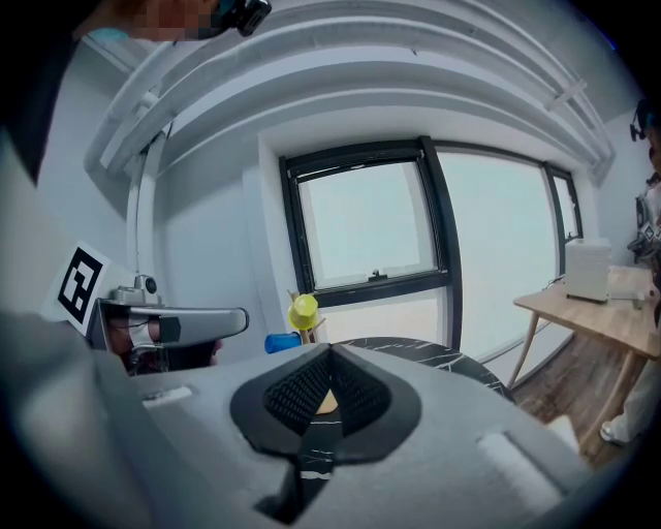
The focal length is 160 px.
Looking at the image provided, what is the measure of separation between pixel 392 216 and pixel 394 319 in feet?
2.141

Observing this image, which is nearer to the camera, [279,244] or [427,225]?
[279,244]

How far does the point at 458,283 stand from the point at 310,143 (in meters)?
1.203

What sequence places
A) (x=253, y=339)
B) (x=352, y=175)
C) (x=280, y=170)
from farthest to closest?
(x=352, y=175) → (x=280, y=170) → (x=253, y=339)

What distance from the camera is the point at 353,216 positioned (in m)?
0.929

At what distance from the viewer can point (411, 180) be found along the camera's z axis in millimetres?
875

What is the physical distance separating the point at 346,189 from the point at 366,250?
0.402 m

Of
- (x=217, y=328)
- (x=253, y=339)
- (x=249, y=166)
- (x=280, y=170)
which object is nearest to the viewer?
(x=217, y=328)

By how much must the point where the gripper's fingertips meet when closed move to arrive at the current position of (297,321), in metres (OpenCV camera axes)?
(-0.067, 0.069, 0.212)

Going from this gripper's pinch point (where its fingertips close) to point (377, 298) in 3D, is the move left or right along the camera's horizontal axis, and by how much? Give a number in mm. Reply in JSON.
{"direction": "right", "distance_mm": 270}

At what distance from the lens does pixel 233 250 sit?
640 mm

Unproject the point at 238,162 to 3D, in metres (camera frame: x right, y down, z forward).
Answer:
(-0.459, -0.498, 0.612)

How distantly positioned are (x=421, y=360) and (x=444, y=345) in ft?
2.219

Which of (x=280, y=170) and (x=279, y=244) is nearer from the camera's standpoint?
(x=279, y=244)

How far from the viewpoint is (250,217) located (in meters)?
0.604

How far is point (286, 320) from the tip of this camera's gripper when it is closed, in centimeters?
60.0

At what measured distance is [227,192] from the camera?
62.6 cm

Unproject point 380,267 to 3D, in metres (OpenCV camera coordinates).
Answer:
(0.300, 0.014, 0.943)

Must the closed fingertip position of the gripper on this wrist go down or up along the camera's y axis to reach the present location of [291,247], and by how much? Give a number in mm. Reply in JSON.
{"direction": "up", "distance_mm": 151}

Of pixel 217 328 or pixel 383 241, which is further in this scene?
pixel 383 241

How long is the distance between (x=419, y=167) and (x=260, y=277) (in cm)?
109.2

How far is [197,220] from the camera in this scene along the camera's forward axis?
0.650 m

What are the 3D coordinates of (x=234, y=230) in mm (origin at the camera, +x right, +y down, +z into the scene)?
(-442, -154, 633)

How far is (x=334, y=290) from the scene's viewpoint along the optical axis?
90.7cm

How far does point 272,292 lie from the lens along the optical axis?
0.616 meters

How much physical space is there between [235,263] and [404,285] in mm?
894

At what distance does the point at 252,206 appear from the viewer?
0.601 metres
